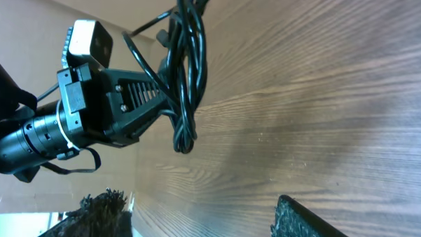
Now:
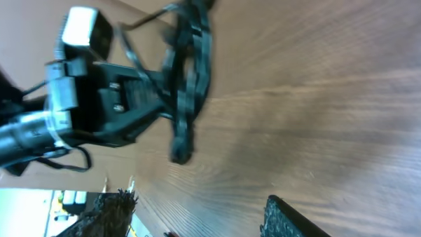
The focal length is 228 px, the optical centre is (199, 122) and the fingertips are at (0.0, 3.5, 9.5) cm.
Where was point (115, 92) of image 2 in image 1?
[120, 93]
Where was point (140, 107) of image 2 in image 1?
[143, 106]
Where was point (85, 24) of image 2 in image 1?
[87, 34]
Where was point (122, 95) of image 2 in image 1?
[127, 97]
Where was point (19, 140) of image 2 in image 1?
[33, 143]
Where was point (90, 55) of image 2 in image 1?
[92, 63]
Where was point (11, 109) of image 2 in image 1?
[24, 115]
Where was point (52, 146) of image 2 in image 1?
[64, 147]
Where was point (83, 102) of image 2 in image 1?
[90, 105]
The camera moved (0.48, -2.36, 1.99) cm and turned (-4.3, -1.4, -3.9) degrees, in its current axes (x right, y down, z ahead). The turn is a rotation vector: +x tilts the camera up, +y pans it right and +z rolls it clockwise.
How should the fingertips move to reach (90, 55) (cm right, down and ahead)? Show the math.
In image 1: (92, 63)
Lens distortion: small
With the camera's turn undone = (92, 63) rotated by (4.3, 1.4, 3.9) degrees = (101, 38)
Disparity in y = 38 - 55 = -17 px
Pixels from centre = 38 - 122 = -84 px
Depth = (focal length * move down - pixels from centre * move ahead) / disparity = (228 * (-2.36) - (-84) * 1.99) / (-17) = (-538.08 - (-167.16)) / (-17) = -370.92 / (-17) = 21.8 cm
Right of the camera = (x - centre x) * depth / focal length = (90 - 199) * 21.8 / 228 = -10.4 cm
Down from the camera = (y - centre y) * depth / focal length = (55 - 122) * 21.8 / 228 = -6.4 cm
From the fingertips = (right, down, depth) - fingertips = (-10.4, -6.4, 21.8) - (0.0, 3.5, 9.5) = (-10.4, -9.9, 12.3) cm
Between the fingers? no
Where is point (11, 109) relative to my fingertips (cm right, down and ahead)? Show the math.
In image 1: (24, 115)
Lens distortion: small
With the camera's turn undone = (24, 115) rotated by (4.3, 1.4, 3.9) degrees = (33, 86)
Disparity in y = 86 - 109 = -23 px
Pixels from centre = 86 - 122 = -36 px
Depth = (focal length * move down - pixels from centre * move ahead) / disparity = (228 * (-2.36) - (-36) * 1.99) / (-23) = (-538.08 - (-71.64)) / (-23) = -466.44 / (-23) = 20.3 cm
Right of the camera: about -16.9 cm
Down from the camera: about -1.2 cm
From the fingertips = (right, down, depth) - fingertips = (-16.9, -1.2, 20.3) - (0.0, 3.5, 9.5) = (-16.9, -4.7, 10.8) cm
Between the fingers? no
